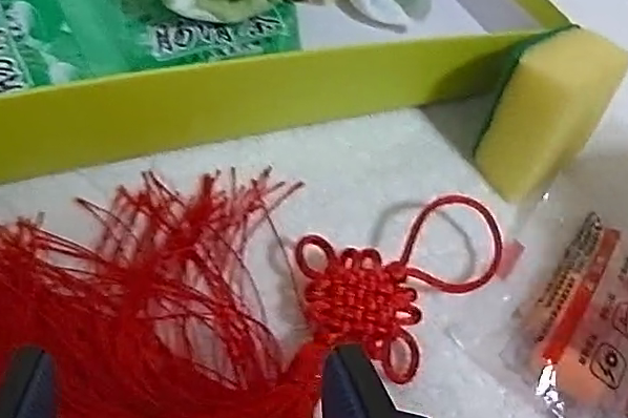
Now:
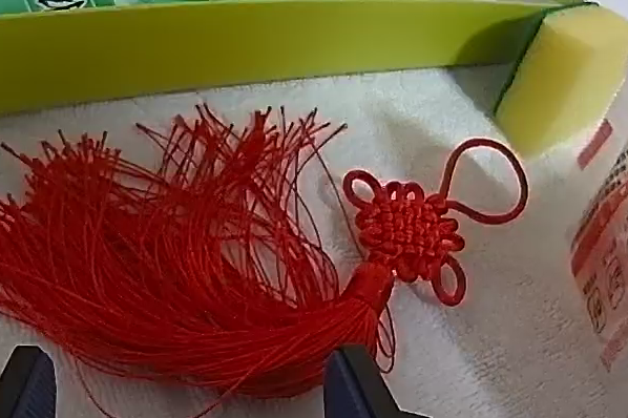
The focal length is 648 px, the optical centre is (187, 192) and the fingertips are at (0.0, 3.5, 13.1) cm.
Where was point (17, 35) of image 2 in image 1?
out of view
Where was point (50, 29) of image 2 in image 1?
out of view
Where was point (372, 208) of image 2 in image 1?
[322, 279]
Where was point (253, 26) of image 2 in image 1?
[198, 87]
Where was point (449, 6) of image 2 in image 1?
[415, 46]
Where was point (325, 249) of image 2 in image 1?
[269, 325]
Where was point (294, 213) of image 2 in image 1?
[239, 287]
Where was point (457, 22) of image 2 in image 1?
[425, 62]
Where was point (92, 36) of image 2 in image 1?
[20, 117]
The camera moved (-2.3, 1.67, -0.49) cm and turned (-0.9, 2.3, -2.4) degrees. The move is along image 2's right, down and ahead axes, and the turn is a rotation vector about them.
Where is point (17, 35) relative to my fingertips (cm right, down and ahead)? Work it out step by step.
In image 1: out of view, so can't triangulate
Estimated depth ≈ 15.0 cm
Right of the camera ≈ -4.1 cm
Down from the camera ≈ -3.8 cm
From the fingertips = (right, down, depth) − fingertips = (-4.1, -3.8, 15.0) − (0.0, 3.5, 13.1) = (-4.1, -7.3, 1.9) cm
Between the fingers? no
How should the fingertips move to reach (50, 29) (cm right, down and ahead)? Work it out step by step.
In image 1: out of view, so can't triangulate
Estimated depth ≈ 15.2 cm
Right of the camera ≈ -3.3 cm
Down from the camera ≈ -4.0 cm
From the fingertips = (right, down, depth) − fingertips = (-3.3, -4.0, 15.2) − (0.0, 3.5, 13.1) = (-3.3, -7.5, 2.1) cm
Between the fingers? no
